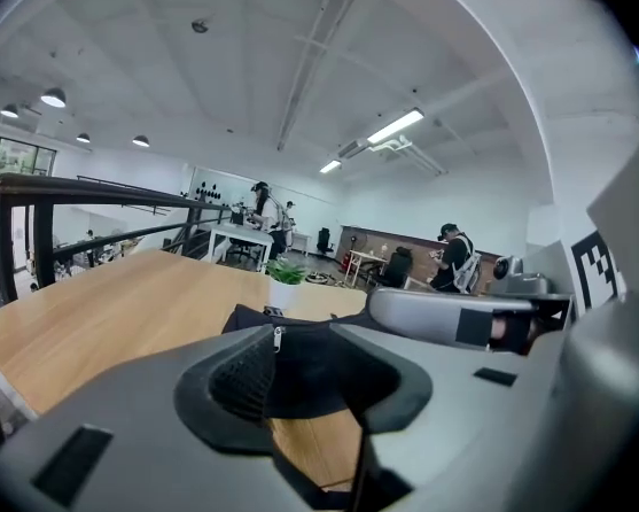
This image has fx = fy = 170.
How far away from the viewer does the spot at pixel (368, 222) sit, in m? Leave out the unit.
4.863
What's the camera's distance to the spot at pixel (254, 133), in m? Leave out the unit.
4.560
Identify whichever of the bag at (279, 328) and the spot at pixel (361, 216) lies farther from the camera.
spot at pixel (361, 216)
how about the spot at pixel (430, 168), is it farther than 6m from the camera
nope
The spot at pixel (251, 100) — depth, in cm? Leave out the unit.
292.5
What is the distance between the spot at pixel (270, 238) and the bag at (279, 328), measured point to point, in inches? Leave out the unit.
89.4
